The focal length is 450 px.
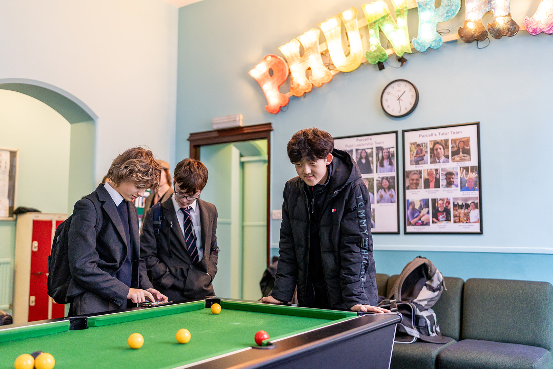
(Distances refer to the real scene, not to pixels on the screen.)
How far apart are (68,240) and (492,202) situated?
9.98ft

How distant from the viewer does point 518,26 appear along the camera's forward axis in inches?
138

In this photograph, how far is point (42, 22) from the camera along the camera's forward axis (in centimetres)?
413

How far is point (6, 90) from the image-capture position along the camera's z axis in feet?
17.6

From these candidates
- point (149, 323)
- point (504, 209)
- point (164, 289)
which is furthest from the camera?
point (504, 209)

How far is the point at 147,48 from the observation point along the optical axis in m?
5.22

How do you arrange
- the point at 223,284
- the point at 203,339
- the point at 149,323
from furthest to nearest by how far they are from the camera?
the point at 223,284 → the point at 149,323 → the point at 203,339

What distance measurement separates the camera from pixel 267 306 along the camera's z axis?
2.10 meters

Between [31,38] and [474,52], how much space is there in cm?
382

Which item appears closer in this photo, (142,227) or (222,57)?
(142,227)

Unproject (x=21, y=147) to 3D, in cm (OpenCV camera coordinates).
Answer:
(-306, -45, 545)

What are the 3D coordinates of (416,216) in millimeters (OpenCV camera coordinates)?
(1191, 270, 3857)

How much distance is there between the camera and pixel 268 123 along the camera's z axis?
4.79m

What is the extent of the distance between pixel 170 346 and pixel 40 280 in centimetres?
437

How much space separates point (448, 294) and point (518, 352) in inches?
27.0

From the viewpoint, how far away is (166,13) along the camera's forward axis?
549 cm

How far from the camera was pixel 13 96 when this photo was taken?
18.0ft

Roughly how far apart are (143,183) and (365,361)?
50.8 inches

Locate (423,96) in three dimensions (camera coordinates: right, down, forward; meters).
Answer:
(1.27, -0.76, 3.93)

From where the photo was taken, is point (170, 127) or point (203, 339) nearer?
point (203, 339)

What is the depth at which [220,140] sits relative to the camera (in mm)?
5133

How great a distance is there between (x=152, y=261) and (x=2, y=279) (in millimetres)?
3227

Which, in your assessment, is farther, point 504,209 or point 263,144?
point 263,144
